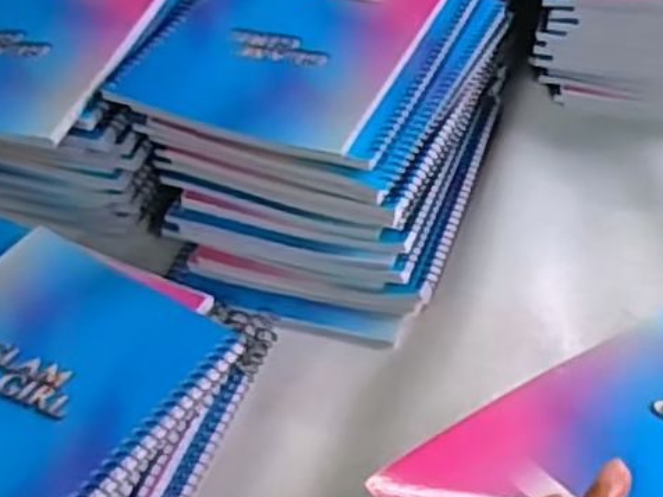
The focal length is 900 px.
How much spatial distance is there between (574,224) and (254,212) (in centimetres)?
20.1

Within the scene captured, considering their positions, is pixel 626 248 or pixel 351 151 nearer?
pixel 351 151

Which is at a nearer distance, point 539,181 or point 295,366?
point 295,366

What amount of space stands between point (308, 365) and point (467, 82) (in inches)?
7.85

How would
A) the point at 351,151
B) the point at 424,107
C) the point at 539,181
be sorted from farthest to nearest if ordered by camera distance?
the point at 539,181 > the point at 424,107 > the point at 351,151

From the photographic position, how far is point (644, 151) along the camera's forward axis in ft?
2.013

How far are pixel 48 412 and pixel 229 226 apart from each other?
171 millimetres

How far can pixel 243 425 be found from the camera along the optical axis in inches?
19.41

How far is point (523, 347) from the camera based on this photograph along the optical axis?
0.515m

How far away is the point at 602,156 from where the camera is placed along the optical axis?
0.608 m

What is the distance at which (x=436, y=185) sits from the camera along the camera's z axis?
0.540 m

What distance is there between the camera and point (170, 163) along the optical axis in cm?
55.7

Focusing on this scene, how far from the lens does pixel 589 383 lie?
378 millimetres

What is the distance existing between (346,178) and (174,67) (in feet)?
0.416

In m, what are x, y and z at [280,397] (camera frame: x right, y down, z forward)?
(-0.027, 0.082, 0.502)

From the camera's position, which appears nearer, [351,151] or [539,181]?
[351,151]

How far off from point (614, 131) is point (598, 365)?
11.75 inches

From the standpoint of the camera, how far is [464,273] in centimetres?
54.4

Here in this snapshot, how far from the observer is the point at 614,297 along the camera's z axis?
0.535m

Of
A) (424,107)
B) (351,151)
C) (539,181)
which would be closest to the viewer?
(351,151)

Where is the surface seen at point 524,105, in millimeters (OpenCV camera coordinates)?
(141, -104, 646)

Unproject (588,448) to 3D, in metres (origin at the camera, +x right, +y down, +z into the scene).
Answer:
(0.101, 0.078, 0.347)

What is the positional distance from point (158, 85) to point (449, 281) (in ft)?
0.666
